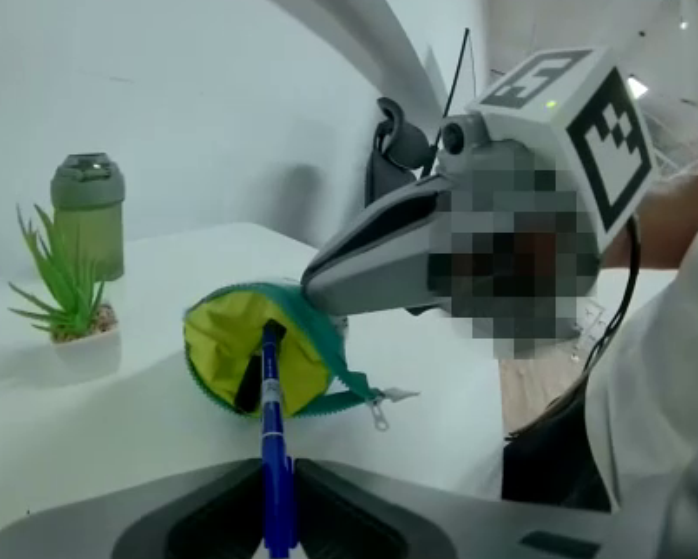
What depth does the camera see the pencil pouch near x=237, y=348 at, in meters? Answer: 0.141
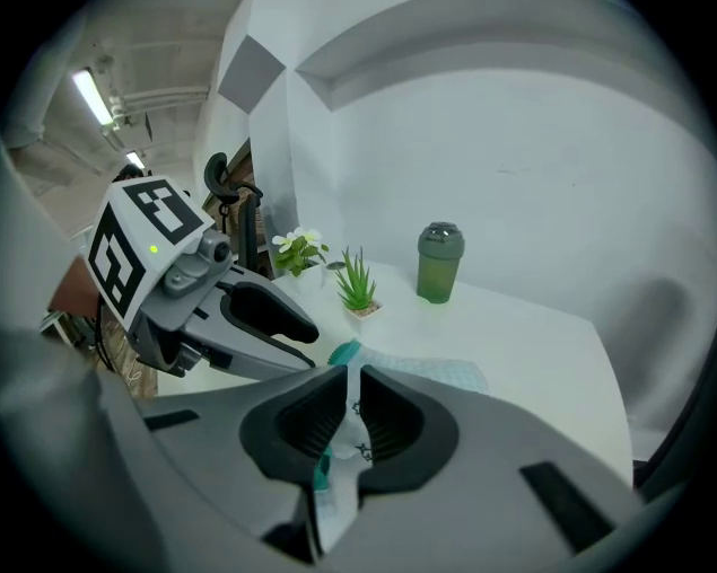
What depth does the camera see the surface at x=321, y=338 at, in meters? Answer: 0.268
